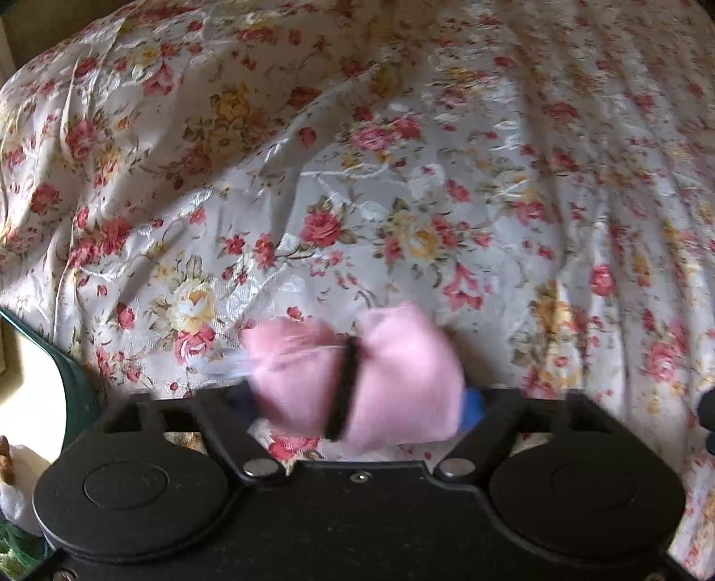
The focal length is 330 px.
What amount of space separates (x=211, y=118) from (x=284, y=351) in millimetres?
157

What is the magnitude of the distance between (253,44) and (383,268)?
0.579 ft

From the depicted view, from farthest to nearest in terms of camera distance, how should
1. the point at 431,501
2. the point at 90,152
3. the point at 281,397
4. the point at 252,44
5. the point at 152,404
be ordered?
the point at 252,44, the point at 90,152, the point at 281,397, the point at 152,404, the point at 431,501

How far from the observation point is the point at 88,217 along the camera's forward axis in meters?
0.159

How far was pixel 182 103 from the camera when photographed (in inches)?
6.22

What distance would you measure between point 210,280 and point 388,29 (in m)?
0.281

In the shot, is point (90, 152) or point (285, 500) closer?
point (285, 500)

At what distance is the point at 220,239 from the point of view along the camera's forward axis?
0.562ft

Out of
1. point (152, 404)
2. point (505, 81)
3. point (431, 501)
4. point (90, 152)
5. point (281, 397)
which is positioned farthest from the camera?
point (505, 81)

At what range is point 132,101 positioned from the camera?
14.2 cm

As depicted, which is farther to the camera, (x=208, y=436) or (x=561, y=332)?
(x=561, y=332)

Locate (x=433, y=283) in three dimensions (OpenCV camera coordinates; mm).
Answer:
(37, -4, 168)

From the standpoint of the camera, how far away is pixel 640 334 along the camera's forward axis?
15.9 centimetres

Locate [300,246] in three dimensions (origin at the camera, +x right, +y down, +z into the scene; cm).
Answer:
(-3.2, -2.3, 17.2)

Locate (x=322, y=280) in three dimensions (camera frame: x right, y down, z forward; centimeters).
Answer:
(-1.9, -0.5, 16.6)

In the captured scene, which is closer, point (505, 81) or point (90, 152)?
point (90, 152)

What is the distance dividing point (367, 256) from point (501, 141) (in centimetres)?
14.1

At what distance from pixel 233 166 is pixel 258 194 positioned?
3.2cm

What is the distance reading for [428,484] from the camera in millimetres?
56

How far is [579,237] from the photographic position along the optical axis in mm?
186

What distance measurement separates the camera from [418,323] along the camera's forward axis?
134 millimetres

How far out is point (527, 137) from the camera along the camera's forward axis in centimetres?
21.2

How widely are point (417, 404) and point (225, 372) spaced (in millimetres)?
93
